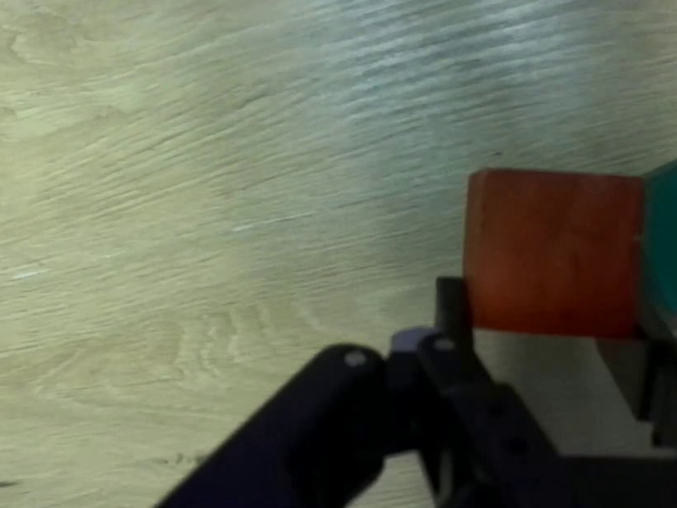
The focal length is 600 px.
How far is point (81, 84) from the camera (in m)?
0.294
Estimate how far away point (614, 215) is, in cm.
14.4
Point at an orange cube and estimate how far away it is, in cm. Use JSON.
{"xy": [552, 239], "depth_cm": 14.7}
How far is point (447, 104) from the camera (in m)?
0.272
